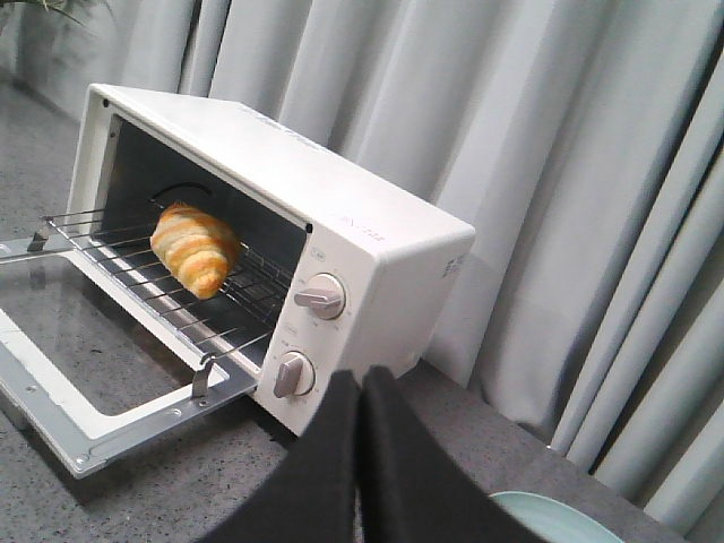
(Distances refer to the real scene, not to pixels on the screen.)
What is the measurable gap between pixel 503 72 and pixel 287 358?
40.4 centimetres

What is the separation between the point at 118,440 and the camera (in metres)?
0.388

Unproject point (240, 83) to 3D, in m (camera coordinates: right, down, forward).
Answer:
(-0.185, -0.259, 0.815)

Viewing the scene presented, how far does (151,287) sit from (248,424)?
17.7cm

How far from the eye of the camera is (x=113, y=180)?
584 mm

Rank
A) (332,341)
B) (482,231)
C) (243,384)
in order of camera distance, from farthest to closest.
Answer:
(482,231) → (243,384) → (332,341)

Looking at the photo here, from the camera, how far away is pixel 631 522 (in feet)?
1.889

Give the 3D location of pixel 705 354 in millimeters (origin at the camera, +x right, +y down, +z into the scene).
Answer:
(345, 96, 568)

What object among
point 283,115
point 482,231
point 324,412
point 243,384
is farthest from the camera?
point 283,115

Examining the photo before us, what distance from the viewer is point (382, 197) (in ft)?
1.799

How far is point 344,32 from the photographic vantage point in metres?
0.744

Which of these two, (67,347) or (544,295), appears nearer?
(67,347)

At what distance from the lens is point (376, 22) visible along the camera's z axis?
758 millimetres

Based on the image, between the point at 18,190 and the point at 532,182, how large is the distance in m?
0.655

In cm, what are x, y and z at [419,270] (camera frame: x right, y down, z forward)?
(4.6, 1.0, 47.8)

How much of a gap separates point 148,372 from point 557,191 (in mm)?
486

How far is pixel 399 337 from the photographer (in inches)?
20.84

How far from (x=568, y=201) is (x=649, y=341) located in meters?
0.175

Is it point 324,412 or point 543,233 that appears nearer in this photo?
point 324,412

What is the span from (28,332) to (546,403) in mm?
560

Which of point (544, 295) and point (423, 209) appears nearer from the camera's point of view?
point (423, 209)

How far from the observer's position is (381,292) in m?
0.431

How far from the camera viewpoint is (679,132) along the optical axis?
0.577 meters
